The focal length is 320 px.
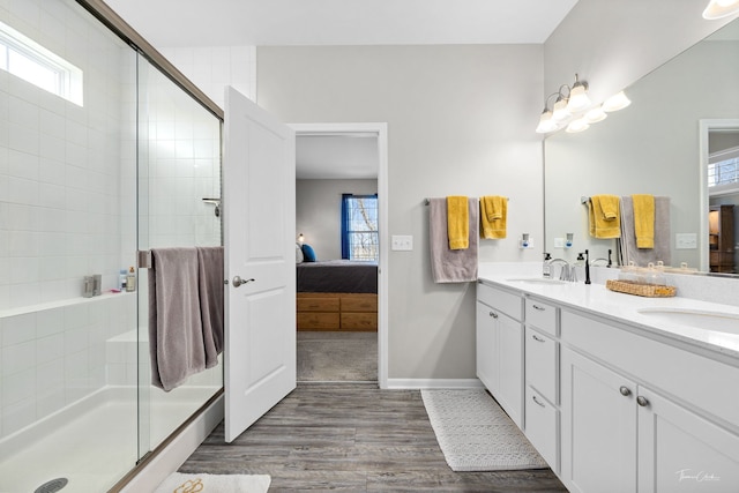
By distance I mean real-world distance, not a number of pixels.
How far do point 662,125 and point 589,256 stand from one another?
819mm

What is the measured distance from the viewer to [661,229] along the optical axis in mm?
1512

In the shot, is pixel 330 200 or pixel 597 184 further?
pixel 330 200

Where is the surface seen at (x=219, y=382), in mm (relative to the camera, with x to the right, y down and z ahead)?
(-960, 875, 2029)

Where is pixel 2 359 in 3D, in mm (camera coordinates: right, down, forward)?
(-1699, 525, 1465)

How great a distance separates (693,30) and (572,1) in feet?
3.02

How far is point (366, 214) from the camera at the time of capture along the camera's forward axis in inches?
283

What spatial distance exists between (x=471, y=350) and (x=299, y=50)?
8.66 feet

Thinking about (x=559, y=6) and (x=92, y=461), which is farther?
(x=559, y=6)

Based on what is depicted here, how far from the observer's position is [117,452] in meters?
1.42

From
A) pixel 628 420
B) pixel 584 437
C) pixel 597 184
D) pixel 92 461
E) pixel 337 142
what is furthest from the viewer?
pixel 337 142

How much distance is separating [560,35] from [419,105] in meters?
1.06

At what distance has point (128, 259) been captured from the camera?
1.98m

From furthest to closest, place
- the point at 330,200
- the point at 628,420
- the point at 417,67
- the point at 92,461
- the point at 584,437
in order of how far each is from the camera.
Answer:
the point at 330,200 > the point at 417,67 > the point at 92,461 > the point at 584,437 > the point at 628,420

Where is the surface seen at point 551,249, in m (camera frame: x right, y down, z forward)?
(1.35, 0.03, 2.34)

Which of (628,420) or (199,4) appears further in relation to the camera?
(199,4)

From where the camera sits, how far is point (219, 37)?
7.64 feet

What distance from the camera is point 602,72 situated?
189 cm

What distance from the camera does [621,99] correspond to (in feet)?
5.66

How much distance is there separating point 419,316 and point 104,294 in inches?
83.0

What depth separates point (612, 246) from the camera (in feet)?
5.96

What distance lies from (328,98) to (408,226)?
115 centimetres

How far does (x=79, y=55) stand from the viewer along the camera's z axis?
180 centimetres
